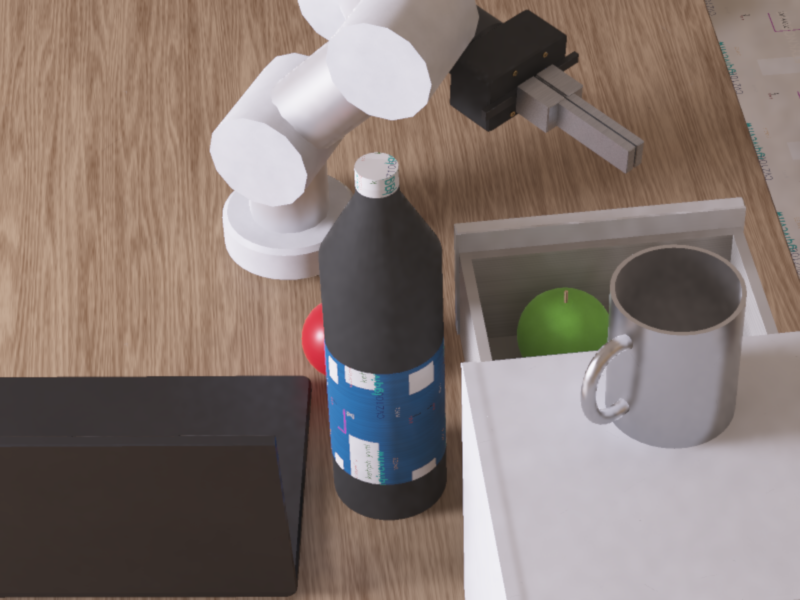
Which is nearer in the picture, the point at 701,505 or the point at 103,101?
the point at 701,505

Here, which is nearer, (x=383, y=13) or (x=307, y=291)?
(x=383, y=13)

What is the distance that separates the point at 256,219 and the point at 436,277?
377mm

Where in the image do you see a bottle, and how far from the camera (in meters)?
(384, 349), 1.590 meters

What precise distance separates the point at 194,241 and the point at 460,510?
395 millimetres

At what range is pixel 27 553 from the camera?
5.273ft

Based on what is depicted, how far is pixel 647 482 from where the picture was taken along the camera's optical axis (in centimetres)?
141.0

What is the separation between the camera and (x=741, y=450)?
1428mm

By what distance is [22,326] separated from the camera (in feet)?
6.184

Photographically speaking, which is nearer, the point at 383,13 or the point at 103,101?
the point at 383,13

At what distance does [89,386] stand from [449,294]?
31.5 centimetres

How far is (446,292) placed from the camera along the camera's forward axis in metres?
1.902

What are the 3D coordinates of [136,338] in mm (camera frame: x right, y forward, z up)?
(-220, 1870, -32)

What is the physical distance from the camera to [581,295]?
63.51 inches

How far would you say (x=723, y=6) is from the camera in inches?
128.25

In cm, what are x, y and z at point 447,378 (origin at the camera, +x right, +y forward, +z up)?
(3.9, 182.4, -6.4)

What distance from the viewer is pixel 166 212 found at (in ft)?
6.532

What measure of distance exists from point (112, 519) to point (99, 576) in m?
0.085
